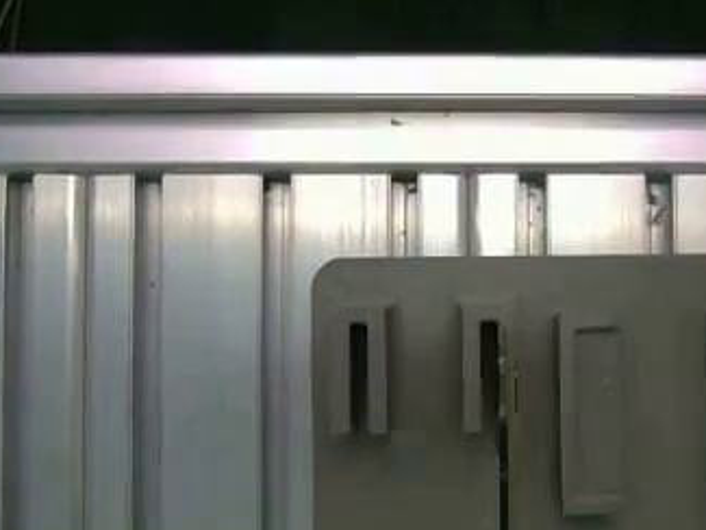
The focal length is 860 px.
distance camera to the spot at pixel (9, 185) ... 28.5 cm.
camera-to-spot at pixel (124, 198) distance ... 27.9 cm.
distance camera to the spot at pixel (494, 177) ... 26.9 cm.
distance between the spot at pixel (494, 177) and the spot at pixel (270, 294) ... 7.9 cm.
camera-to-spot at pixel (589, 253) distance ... 26.2 cm.
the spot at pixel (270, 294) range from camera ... 27.4 cm.
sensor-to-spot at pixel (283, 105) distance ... 27.7 cm.
